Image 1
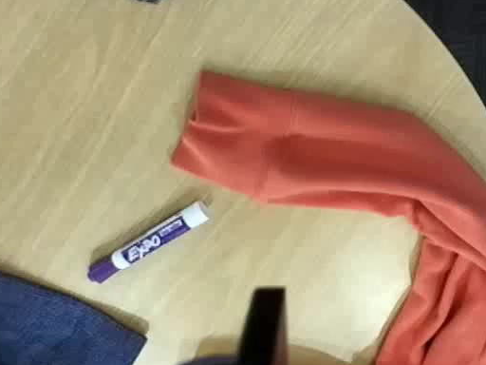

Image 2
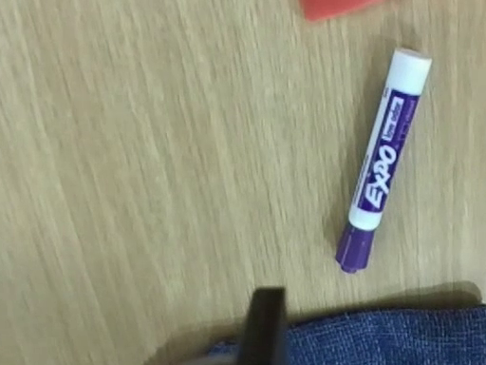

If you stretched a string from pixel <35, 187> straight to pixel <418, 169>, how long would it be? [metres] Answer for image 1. around 0.316 m
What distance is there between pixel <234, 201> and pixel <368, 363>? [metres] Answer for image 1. around 0.251 m
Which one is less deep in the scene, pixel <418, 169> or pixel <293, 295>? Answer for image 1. pixel <418, 169>
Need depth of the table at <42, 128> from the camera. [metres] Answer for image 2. around 0.357 m
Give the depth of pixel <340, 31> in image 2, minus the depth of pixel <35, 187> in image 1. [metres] -0.265 m
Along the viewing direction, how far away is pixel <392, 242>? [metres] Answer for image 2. around 0.371 m
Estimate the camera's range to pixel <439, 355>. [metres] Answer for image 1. around 0.702 m
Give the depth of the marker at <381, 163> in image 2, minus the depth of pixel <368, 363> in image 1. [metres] -0.390 m
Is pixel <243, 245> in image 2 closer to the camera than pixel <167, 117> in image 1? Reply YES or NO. YES
